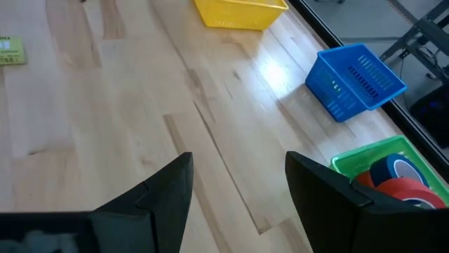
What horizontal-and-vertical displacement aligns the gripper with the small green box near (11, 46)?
Left 0.220 m / up 0.050 m.
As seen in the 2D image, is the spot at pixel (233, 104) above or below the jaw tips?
Above.
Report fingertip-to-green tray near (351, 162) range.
Approx. 0.212 m.
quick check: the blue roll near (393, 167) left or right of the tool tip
Right.
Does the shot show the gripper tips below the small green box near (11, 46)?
Yes.
